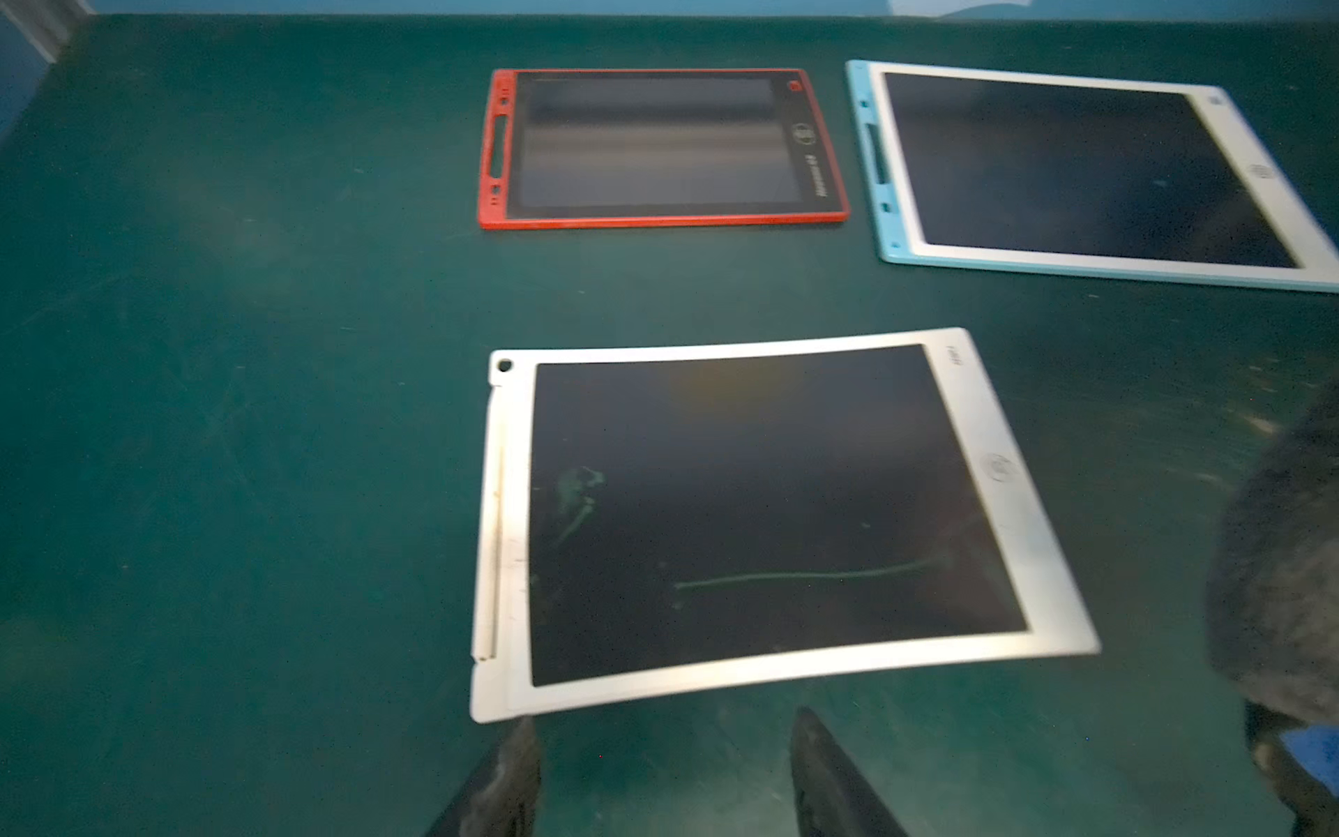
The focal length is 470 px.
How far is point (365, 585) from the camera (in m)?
0.19
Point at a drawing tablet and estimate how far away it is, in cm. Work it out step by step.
Pixel: (754, 506)
Opposite edges: (479, 539), (1031, 475)
Size in the image = √((1031 - 479)² + (539 - 475)²) = 556 px
True size ≈ 25.4 cm
Depth = focal length · true size / size in the image = 470 · 25.4 / 556 = 21.5 cm
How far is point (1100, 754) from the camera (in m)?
0.18
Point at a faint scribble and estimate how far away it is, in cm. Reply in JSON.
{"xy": [581, 494], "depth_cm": 20.8}
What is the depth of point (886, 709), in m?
0.18
